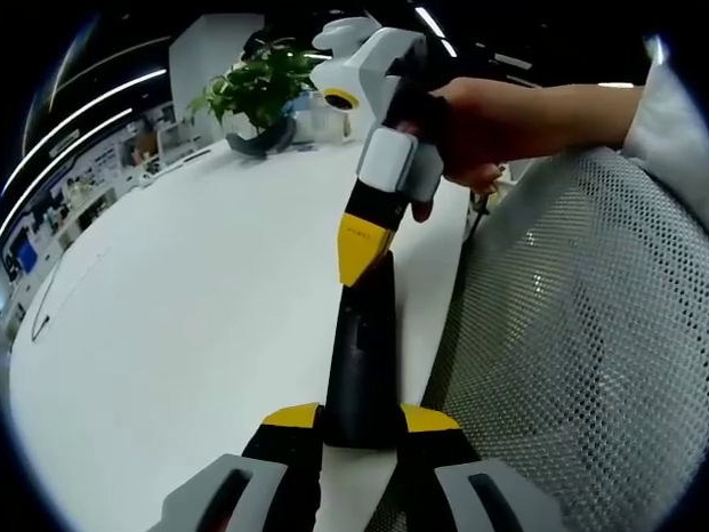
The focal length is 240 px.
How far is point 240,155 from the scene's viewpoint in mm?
569

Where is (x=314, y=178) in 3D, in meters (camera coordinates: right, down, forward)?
(-0.064, -0.141, 0.367)

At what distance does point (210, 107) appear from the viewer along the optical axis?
45.4 centimetres

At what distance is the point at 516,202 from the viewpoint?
0.538ft

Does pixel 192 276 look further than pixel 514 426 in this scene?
Yes

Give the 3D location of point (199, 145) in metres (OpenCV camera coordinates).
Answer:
(-1.787, -1.423, 2.109)

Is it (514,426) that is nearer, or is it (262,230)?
(514,426)

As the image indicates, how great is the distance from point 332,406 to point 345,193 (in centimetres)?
27.0

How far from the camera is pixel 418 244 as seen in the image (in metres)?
0.23

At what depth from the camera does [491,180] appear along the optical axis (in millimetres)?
128

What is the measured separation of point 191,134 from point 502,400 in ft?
10.05

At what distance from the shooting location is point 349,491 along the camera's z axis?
0.267ft

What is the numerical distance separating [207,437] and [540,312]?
0.21 meters

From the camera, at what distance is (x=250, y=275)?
20.5 centimetres

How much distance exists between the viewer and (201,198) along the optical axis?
36.5 cm

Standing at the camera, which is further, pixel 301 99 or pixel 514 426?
pixel 301 99

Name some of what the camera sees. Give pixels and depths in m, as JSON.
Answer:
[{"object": "potted plant", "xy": [259, 94], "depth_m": 0.463}, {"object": "white table", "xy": [191, 311], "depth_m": 0.175}, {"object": "black remote control", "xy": [363, 356], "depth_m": 0.121}]

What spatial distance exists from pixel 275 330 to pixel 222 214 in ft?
0.76
